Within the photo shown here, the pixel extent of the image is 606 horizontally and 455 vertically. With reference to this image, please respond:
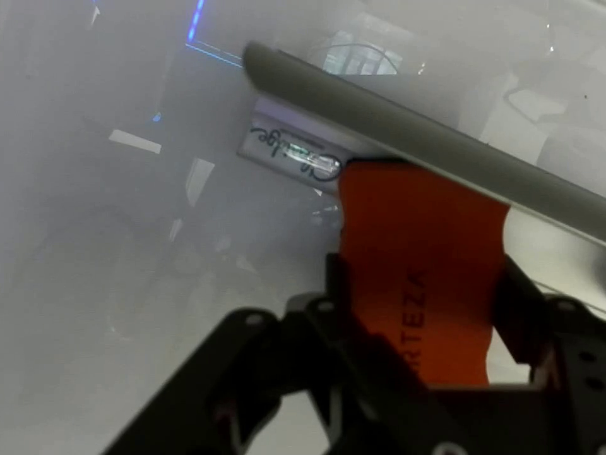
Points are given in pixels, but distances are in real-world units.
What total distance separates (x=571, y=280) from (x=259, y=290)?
12.3cm

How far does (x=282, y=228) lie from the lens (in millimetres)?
186

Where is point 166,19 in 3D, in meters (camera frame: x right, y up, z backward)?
(-0.048, 0.074, -0.168)

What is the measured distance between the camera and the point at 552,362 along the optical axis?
9.5 cm

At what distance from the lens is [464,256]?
0.144 metres

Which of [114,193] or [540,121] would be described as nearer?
[540,121]

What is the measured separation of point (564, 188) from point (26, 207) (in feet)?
0.653

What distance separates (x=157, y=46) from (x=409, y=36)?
0.090m

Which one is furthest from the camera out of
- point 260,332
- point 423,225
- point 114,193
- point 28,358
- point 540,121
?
point 28,358

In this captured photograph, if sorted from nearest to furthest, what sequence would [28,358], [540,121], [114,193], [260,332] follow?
[260,332] < [540,121] < [114,193] < [28,358]

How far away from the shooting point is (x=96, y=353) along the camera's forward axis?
0.217 metres

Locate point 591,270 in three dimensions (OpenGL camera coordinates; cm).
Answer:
(10.9, -1.6, -16.9)

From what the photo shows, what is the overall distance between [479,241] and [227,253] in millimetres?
100

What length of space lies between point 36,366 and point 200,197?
119mm

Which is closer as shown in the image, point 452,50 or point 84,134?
point 452,50

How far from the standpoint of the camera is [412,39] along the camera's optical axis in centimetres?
16.2

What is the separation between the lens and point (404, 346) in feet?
0.514

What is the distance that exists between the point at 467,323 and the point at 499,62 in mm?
92

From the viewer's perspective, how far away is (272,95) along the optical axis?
0.111 meters

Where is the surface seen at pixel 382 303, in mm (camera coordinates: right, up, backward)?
(27, -25, -153)

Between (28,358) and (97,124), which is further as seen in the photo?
(28,358)

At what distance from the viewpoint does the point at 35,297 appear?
0.211 metres

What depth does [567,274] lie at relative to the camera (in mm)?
171
